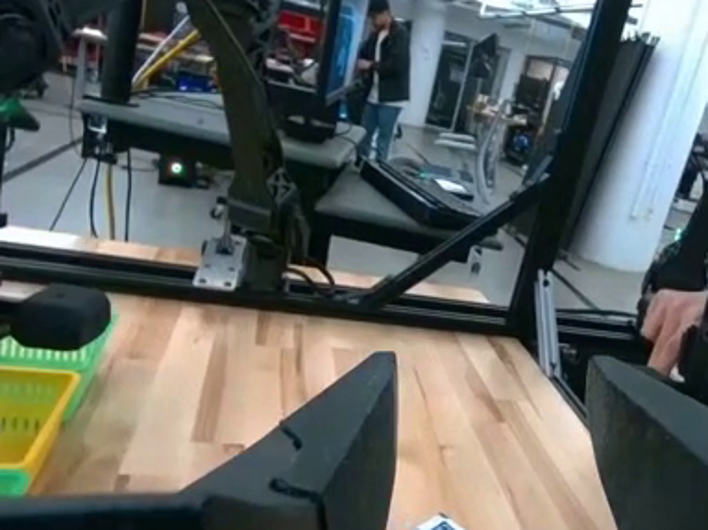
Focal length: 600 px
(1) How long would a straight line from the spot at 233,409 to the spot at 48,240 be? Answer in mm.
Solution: Best guess: 391 millimetres.
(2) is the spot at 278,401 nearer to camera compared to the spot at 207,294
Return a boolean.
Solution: true
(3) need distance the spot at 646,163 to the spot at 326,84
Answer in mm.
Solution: roughly 2877 millimetres
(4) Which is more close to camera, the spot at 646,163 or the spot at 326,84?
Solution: The spot at 326,84, it seems.
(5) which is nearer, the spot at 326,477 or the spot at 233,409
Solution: I'd say the spot at 326,477.
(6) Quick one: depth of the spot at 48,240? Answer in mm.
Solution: 790 millimetres.
